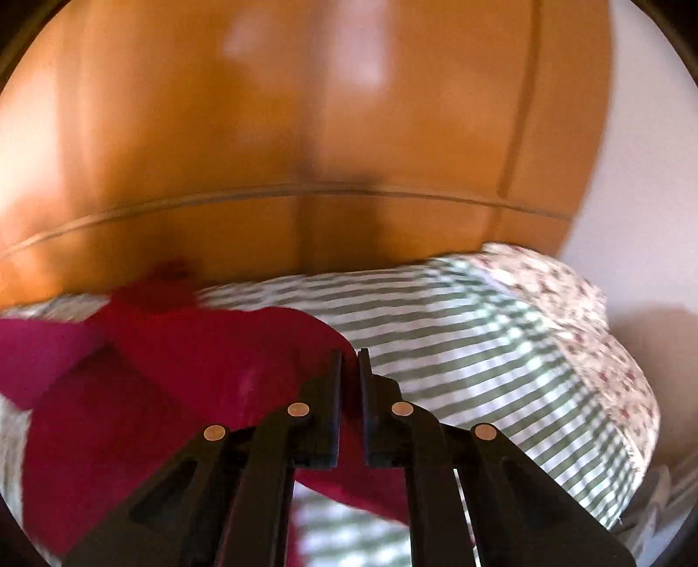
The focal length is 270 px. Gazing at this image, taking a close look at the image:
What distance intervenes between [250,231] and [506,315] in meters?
0.410

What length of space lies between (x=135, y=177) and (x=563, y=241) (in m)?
1.018

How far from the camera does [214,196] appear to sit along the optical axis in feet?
1.110

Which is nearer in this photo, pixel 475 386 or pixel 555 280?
pixel 475 386

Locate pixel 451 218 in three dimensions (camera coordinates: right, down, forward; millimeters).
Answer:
(193, -139, 469)

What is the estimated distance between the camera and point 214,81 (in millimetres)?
231

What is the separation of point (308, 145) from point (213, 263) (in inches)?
9.45

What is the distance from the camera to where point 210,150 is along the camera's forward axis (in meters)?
0.295

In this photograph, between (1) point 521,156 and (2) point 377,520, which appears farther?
(1) point 521,156

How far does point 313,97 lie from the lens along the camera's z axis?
0.284 m

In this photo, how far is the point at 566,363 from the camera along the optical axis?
0.292 meters

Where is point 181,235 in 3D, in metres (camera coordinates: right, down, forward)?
(-0.262, -0.089, 0.359)

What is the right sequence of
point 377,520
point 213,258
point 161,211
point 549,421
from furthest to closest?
1. point 213,258
2. point 161,211
3. point 549,421
4. point 377,520

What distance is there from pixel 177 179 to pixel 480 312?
476 millimetres

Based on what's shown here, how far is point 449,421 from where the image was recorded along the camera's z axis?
0.235m

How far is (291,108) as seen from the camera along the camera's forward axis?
0.288 m

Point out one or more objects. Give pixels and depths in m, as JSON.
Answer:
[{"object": "green-and-white checked sheet", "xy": [480, 349], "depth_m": 0.309}]

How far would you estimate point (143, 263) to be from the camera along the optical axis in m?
0.360
